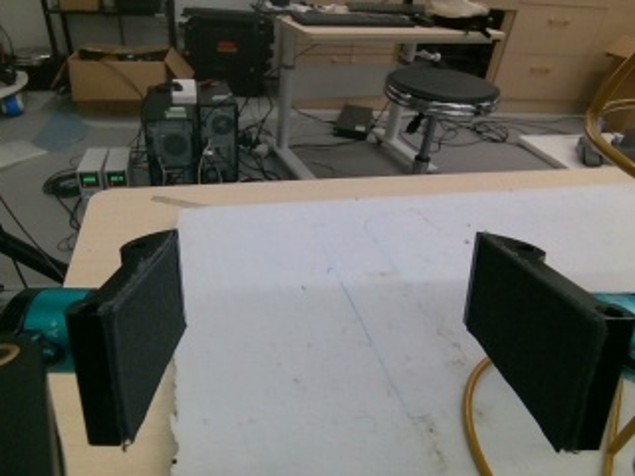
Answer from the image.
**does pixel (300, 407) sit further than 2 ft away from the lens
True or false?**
false

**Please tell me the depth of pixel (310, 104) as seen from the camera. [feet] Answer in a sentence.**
The photo places pixel (310, 104) at a depth of 8.7 ft.

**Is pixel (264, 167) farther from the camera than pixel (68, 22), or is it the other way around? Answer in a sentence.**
Of the two, pixel (264, 167) and pixel (68, 22), the farther is pixel (68, 22).

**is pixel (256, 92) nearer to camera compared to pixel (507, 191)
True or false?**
false

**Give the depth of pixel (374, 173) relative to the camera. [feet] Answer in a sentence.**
The distance between the lens and pixel (374, 173) is 6.7 ft.

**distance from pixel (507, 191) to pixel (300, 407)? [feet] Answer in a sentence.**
A string stretched from pixel (507, 191) to pixel (300, 407) would measure 1.3 ft.

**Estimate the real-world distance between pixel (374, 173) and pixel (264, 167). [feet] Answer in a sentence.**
The vector from pixel (374, 173) to pixel (264, 167) has a length of 1.7 ft.

